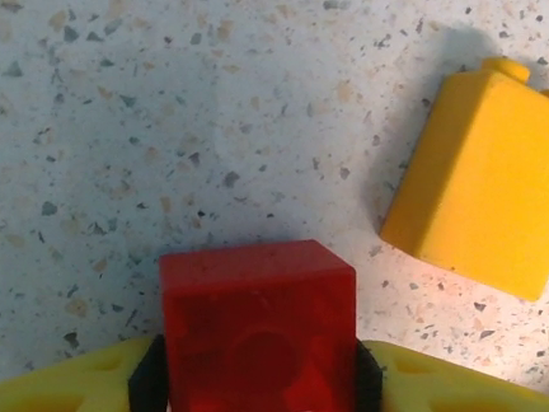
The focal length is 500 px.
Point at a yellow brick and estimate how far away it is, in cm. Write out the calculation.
Pixel: (494, 183)
Edges: (457, 272), (534, 91)
Apparent size = sqrt((534 - 457)^2 + (272 - 91)^2) = 197 px
Actual size ≈ 3.8 cm
Depth = focal length * actual size / apparent size = 500 * 3.8 / 197 = 9.6 cm
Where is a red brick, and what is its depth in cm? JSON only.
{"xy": [257, 349], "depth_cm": 8.2}
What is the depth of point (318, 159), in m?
0.103
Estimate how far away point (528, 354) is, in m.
0.121
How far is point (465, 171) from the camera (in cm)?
9.3
